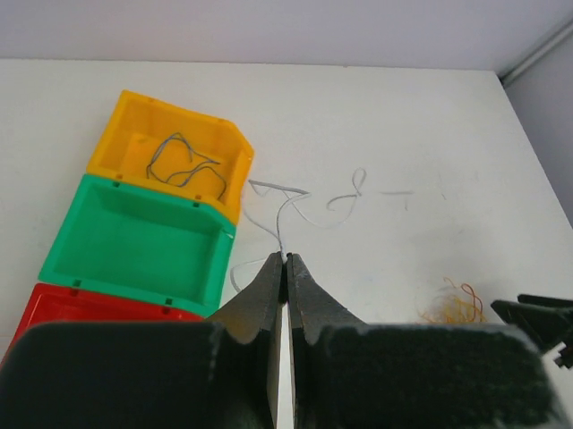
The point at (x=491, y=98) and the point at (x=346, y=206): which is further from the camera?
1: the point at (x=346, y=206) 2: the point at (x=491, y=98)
2: the point at (x=491, y=98)
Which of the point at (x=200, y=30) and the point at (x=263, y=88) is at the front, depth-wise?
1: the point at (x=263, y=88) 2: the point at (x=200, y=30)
2: the point at (x=200, y=30)
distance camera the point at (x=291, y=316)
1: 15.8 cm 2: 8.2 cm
2: 8.2 cm
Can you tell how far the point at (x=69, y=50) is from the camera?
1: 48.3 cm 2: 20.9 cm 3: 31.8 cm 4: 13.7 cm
1: 48.3 cm
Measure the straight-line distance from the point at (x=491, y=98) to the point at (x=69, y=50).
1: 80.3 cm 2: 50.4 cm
1: 80.3 cm
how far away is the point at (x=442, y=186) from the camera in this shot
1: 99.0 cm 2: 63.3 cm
2: 63.3 cm
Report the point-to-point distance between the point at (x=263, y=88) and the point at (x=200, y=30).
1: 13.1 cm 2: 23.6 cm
1: 13.1 cm
